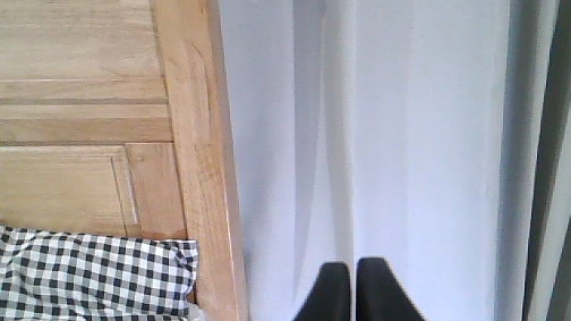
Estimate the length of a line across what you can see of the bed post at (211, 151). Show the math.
True size ≈ 7.3 cm
Edge pixels: (176, 155), (232, 149)
Size in the image = √((232 − 176)² + (155 − 149)²) = 56 px
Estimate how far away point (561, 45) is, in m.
0.908
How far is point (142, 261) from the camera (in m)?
0.764
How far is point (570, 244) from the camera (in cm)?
106.3
